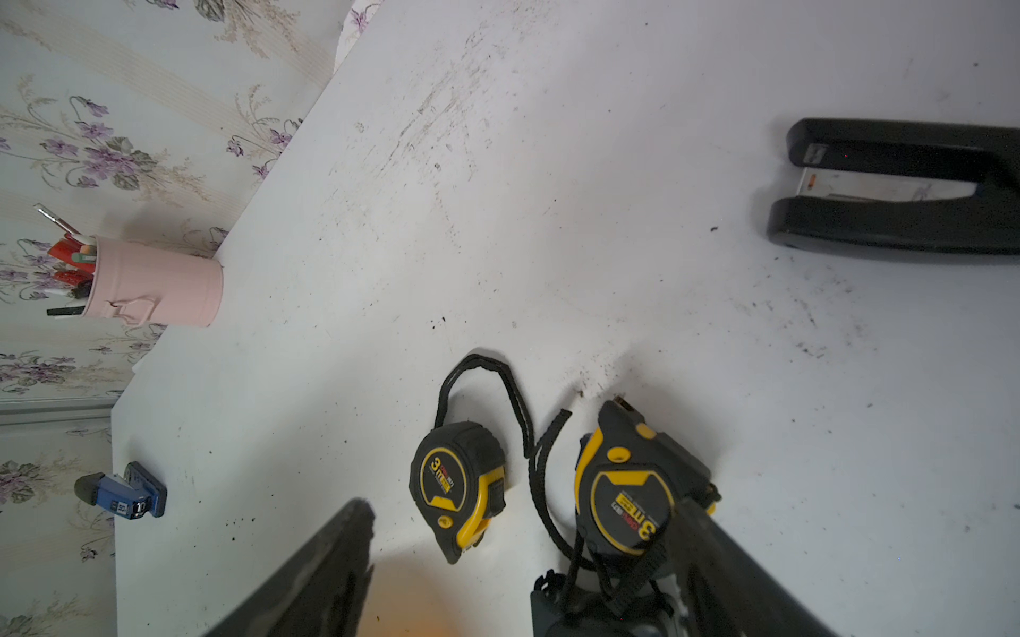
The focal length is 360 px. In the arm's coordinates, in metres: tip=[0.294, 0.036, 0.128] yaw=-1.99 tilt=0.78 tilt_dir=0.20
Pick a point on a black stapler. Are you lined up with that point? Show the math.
Black stapler: pixel (915, 187)
Where the gripper would land, going straight down: (609, 454)
Gap right in the picture ~ 0.120 m
Gap up in the picture ~ 0.104 m
Picture right, in the arm's axes = (cos(yaw), sin(yaw)) = (cos(-1.99), sin(-1.99)) = (-0.407, -0.913)
Picture up, in the arm's axes = (-sin(yaw), cos(yaw)) = (0.913, -0.407)
Move = gap right * picture right + gap up * picture up = 0.120 * (-0.407, -0.913) + 0.104 * (0.913, -0.407) = (0.046, -0.152) m
Target = tip + move = (0.294, 0.036) + (0.046, -0.152) = (0.340, -0.116) m
Distance to move = sqrt(0.046**2 + (-0.152)**2) = 0.159 m
Lined up (within 0.02 m)? 0.159 >= 0.02, so no
